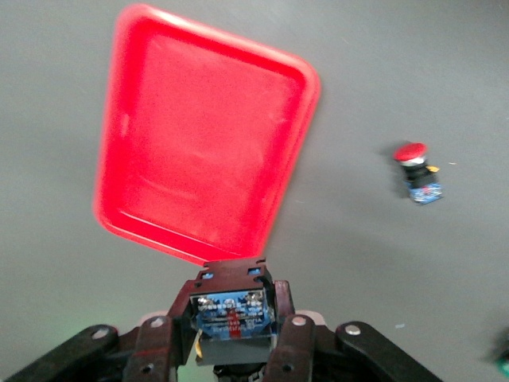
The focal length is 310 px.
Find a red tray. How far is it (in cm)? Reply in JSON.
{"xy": [211, 107], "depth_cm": 42.9}
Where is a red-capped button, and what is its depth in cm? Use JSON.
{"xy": [409, 151], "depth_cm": 39.9}
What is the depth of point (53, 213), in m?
0.523
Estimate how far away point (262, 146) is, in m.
0.436
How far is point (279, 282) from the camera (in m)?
0.155
